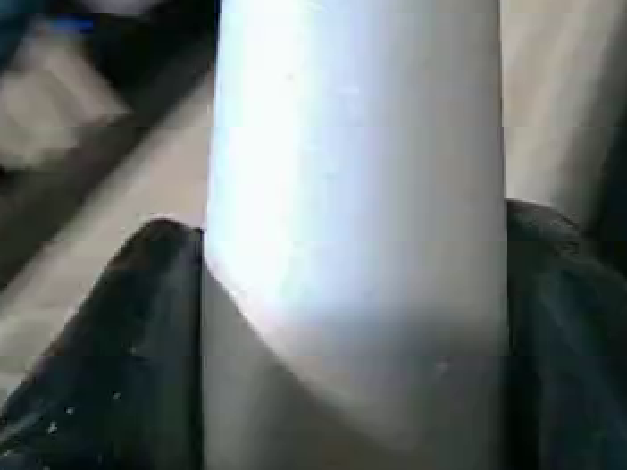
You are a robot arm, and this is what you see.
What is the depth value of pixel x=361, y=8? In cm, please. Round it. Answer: Depth: 9 centimeters.
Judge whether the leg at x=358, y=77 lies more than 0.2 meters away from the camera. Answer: no
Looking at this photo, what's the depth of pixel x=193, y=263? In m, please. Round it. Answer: 0.09 meters from the camera.
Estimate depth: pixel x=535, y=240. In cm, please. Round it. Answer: Its depth is about 9 centimeters.
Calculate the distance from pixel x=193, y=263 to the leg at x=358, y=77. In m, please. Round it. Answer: I'd say 0.03 meters.
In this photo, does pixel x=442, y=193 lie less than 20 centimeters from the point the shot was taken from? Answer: yes
